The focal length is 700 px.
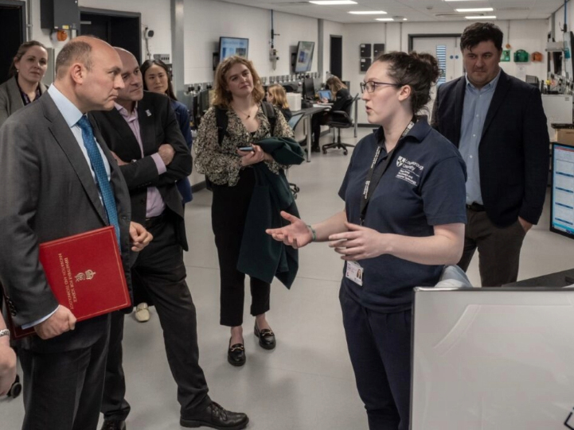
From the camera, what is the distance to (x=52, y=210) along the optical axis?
199cm

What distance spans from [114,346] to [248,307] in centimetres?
180

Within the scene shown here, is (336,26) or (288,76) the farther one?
(336,26)

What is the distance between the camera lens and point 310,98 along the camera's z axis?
13904mm

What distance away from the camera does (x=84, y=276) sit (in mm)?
2008

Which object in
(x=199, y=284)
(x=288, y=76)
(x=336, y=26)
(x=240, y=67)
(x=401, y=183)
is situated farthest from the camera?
(x=336, y=26)

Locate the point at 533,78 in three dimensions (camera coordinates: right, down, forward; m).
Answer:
(4.43, -2.47, 12.83)

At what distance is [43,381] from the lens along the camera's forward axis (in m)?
2.04

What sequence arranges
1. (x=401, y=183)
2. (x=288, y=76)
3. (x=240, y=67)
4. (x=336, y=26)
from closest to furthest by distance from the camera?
(x=401, y=183), (x=240, y=67), (x=288, y=76), (x=336, y=26)

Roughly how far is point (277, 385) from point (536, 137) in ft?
5.45

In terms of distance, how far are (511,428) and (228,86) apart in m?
2.64

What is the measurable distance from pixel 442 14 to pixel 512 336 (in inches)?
595

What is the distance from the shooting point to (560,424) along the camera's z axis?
1142mm

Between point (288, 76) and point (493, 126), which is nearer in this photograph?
point (493, 126)

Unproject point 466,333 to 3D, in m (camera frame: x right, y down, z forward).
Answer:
(0.29, 0.19, 1.14)

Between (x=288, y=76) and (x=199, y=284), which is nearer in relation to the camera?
(x=199, y=284)

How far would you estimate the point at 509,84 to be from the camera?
10.1 ft

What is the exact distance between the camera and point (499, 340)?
44.4 inches

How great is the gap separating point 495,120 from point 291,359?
1.62m

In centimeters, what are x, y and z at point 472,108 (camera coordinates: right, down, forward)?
(83, -48, 318)

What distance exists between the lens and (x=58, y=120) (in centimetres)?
202

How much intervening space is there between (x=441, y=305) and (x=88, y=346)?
1.29 m

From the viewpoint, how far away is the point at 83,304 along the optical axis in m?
2.02
